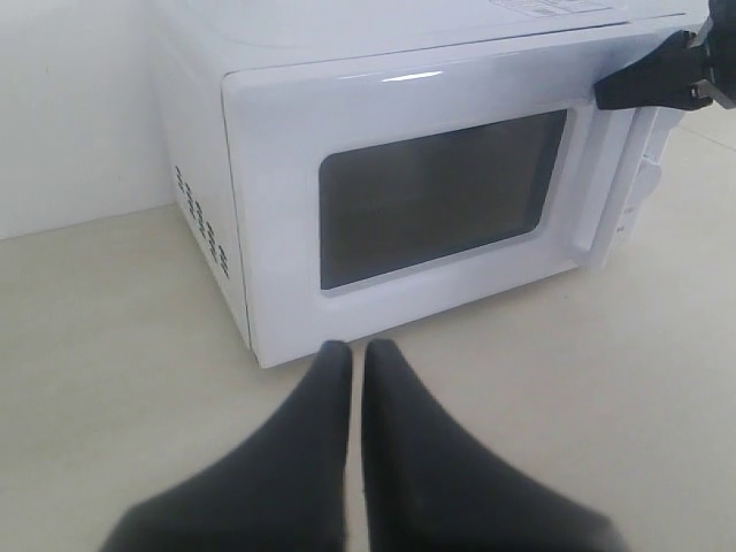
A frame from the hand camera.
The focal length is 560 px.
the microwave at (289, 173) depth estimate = 14 inches.
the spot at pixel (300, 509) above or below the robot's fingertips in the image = Below.
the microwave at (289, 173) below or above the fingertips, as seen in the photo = Above.
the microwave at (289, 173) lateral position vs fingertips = Left: 2 inches.
